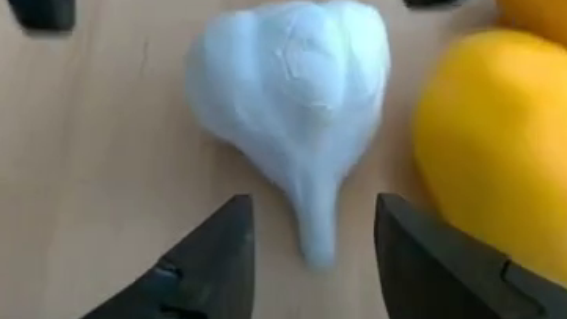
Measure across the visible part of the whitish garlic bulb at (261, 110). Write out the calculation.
Real size ≈ 5.2 cm
Edges: (185, 85), (367, 145)
Apparent size = √((367 - 185)² + (145 - 85)²) = 192 px
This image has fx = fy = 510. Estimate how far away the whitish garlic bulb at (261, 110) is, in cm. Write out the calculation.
Depth = focal length · real size / apparent size = 510 · 5.2 / 192 = 13.8 cm
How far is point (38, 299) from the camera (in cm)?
14.9
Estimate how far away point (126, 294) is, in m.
0.066
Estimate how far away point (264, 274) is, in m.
0.148
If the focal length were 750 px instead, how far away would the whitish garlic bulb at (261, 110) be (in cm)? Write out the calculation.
Depth = focal length · real size / apparent size = 750 · 5.2 / 192 = 20.3 cm
